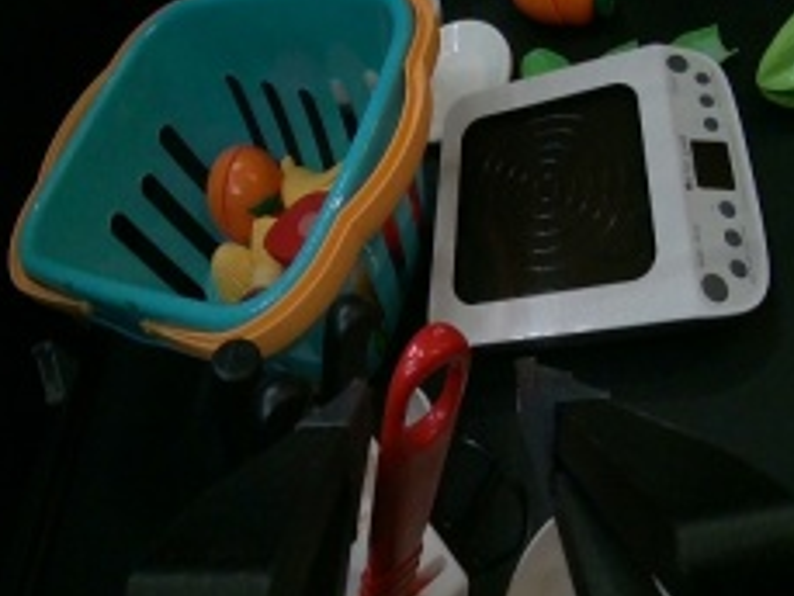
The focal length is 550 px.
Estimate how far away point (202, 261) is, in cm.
43.6
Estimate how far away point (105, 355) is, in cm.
45.9
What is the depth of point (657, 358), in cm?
30.4
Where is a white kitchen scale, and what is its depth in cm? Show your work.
Position in the image: (598, 192)
Endpoints: (437, 210), (750, 175)
Apparent size = √((750 - 437)² + (210 - 175)²) = 315 px
Actual size ≈ 17.9 cm
Depth = focal length × actual size / apparent size = 550 × 17.9 / 315 = 31.3 cm
